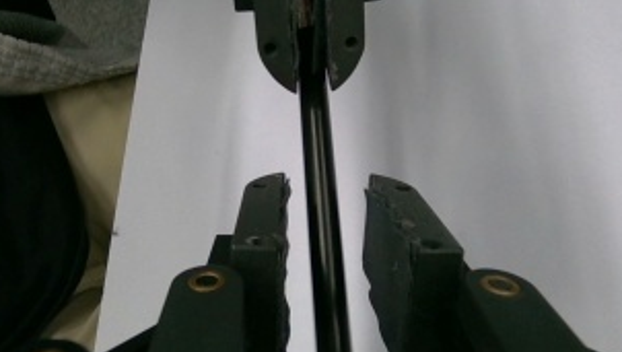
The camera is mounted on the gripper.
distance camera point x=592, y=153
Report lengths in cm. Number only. 20.5
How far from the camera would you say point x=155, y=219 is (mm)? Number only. 197
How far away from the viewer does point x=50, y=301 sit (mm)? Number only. 287
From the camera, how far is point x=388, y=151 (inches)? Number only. 8.2
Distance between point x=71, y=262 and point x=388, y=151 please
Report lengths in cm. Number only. 23.0
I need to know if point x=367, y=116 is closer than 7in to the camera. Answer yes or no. no
